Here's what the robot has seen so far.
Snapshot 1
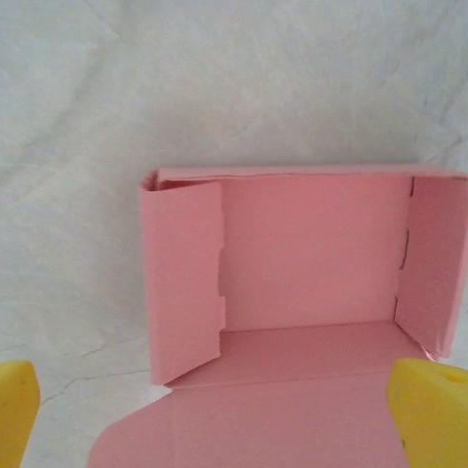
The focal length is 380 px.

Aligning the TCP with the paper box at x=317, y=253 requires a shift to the right.
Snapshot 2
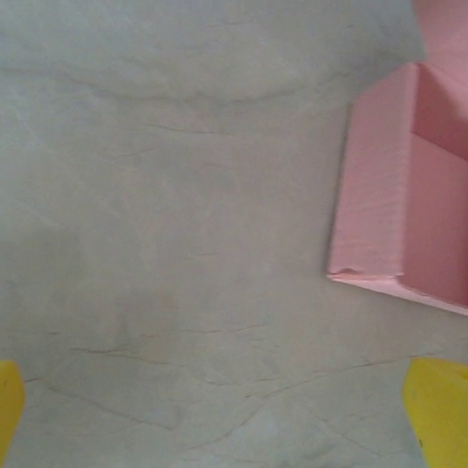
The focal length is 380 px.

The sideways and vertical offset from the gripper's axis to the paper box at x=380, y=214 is 7.6 centimeters right and 0.6 centimeters up.
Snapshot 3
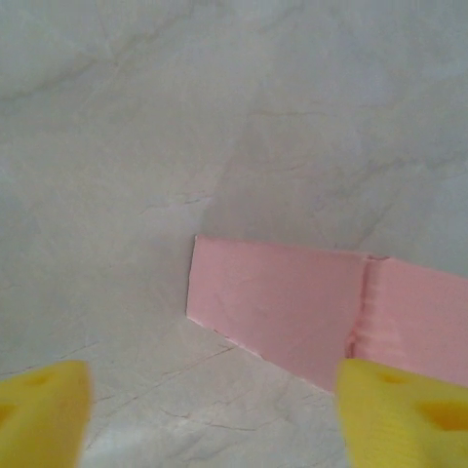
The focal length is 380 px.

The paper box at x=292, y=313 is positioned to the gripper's right.
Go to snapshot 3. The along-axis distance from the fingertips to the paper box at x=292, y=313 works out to 3.1 centimeters.
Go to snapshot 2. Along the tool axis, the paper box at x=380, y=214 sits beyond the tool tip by 8.9 centimeters.
